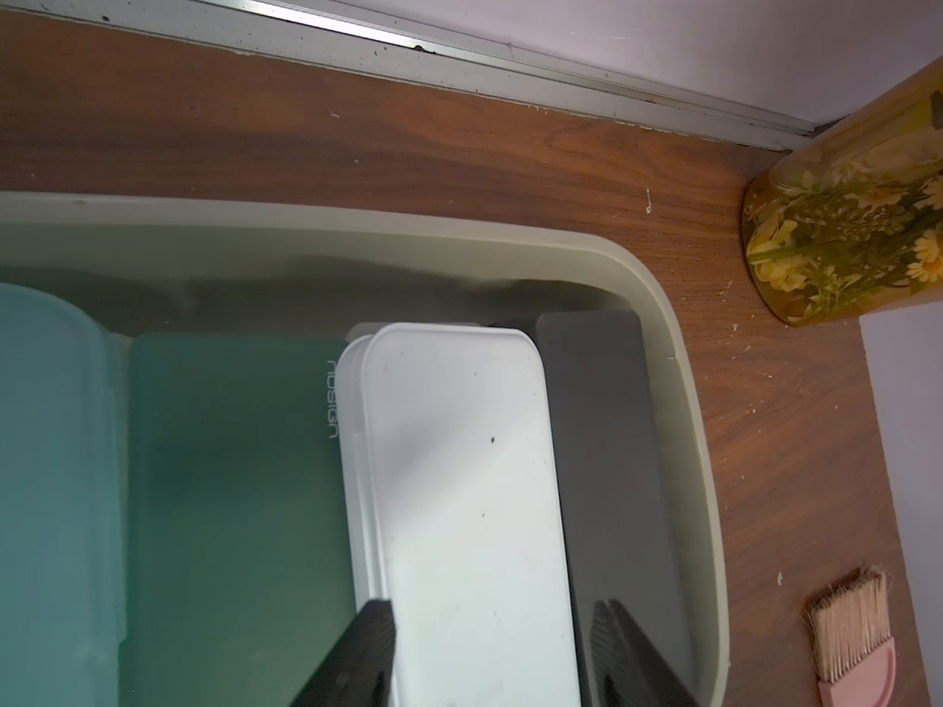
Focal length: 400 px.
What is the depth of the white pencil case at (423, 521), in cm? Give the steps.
Real size: about 8.8 cm
Endpoints: (349, 529), (559, 507)
Apparent size = sqrt((559 - 349)^2 + (529 - 507)^2) = 211 px
Distance from the camera = focal length * real size / apparent size = 400 * 8.8 / 211 = 16.7 cm
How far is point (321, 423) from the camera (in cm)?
14.0
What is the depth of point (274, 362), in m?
0.138
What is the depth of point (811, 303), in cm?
33.9
